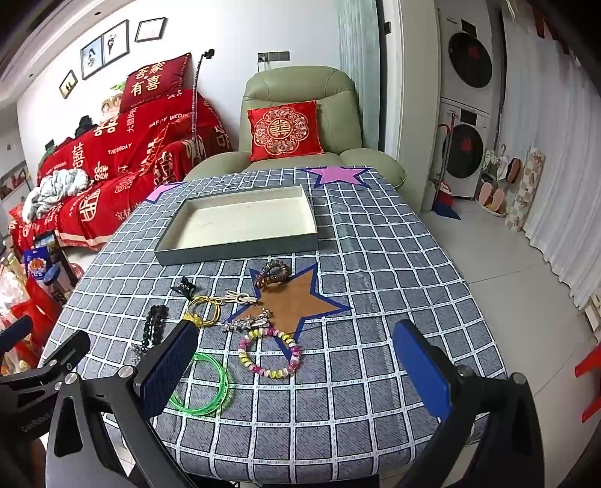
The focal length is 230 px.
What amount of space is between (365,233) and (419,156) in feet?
3.846

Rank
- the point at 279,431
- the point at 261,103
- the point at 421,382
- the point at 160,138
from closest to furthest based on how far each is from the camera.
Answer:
the point at 421,382 → the point at 279,431 → the point at 160,138 → the point at 261,103

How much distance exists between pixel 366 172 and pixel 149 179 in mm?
1147

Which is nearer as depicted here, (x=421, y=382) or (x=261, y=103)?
(x=421, y=382)

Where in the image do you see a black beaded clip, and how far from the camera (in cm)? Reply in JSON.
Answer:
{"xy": [155, 325], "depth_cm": 27.3}

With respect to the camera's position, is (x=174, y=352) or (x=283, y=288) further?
(x=283, y=288)

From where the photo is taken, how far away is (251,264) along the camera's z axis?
368 mm

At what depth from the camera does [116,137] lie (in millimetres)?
1330

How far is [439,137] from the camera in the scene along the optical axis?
47.37 inches

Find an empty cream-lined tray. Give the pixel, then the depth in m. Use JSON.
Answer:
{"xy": [240, 250], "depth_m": 0.368}

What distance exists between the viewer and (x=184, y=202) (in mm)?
502

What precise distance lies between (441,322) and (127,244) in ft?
2.075

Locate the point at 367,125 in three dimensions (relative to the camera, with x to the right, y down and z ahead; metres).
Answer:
(0.461, -0.827, 1.245)

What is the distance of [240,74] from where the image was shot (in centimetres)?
140.2

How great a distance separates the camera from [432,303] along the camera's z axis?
0.281 metres

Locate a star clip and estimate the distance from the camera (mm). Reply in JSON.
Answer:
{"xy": [248, 322], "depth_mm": 275}

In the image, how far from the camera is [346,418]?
185mm

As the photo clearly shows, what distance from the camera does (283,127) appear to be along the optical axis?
1.124 metres

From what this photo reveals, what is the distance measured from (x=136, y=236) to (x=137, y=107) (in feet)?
5.502

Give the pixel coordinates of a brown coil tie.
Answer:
(272, 273)

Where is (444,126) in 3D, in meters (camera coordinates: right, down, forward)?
(1.018, -0.881, 1.131)

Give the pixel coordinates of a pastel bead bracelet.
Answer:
(269, 353)

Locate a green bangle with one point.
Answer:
[205,384]
